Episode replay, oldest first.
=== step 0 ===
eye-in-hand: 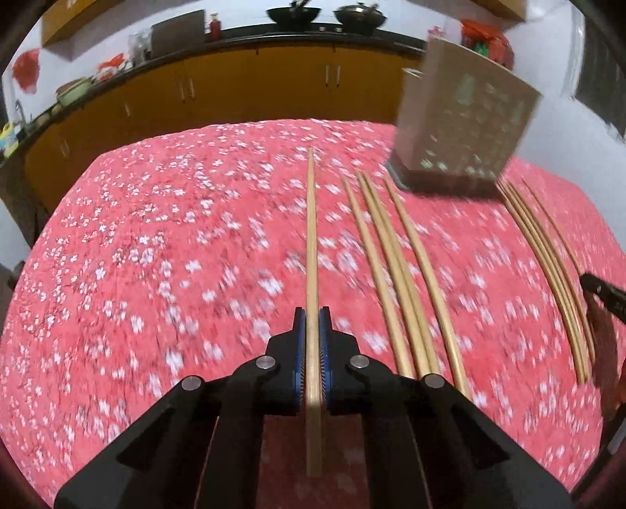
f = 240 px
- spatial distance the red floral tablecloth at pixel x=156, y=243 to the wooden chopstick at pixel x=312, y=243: 121 millimeters
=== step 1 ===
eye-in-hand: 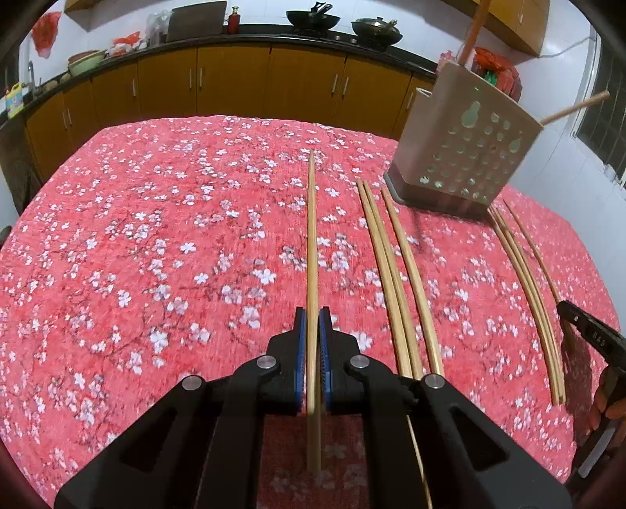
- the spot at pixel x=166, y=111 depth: 1007 millimeters
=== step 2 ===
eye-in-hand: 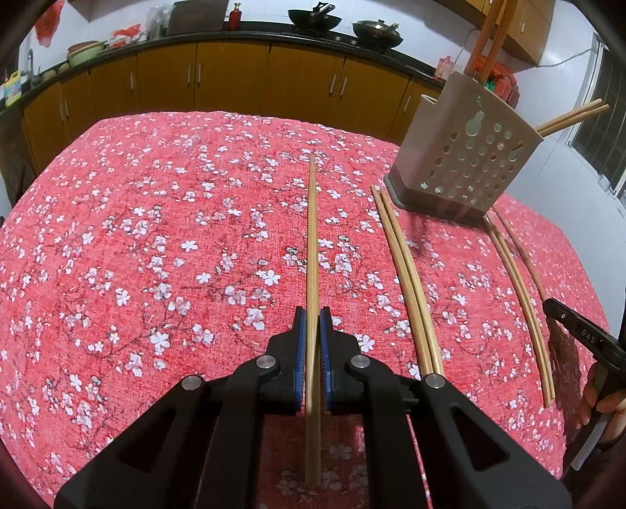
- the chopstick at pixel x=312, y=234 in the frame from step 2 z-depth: 169 millimeters
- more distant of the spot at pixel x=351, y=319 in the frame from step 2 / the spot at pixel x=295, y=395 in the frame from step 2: the spot at pixel x=351, y=319 in the frame from step 2
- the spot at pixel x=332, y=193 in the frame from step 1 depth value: 209 millimeters
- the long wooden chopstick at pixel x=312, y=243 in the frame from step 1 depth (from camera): 162 millimeters
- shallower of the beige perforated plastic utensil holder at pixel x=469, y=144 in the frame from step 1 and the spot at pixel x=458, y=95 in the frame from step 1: the spot at pixel x=458, y=95 in the frame from step 1
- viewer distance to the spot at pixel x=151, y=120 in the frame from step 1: 269 millimeters
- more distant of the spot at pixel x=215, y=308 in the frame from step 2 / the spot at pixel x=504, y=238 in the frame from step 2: the spot at pixel x=504, y=238 in the frame from step 2
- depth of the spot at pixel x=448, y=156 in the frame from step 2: 176 millimeters
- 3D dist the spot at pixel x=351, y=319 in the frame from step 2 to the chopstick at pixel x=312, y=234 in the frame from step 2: 65 millimeters
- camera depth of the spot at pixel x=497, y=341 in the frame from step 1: 137 millimeters
